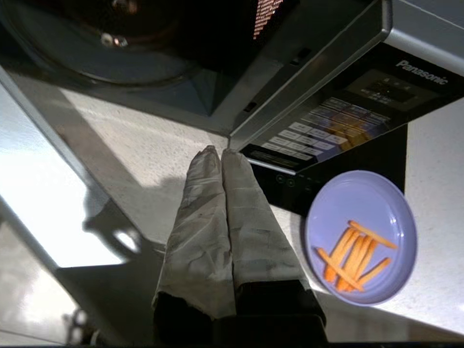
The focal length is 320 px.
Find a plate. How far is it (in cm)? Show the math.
Pixel: (353, 197)
Edges: (360, 170), (360, 305)
Apparent size = 305 − 170 = 135 px
Real size ≈ 19.8 cm
Distance = focal length × real size / apparent size = 320 × 19.8 / 135 = 46.9 cm
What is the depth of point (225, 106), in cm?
36.9
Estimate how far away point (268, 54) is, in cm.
28.1
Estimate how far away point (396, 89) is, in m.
0.250
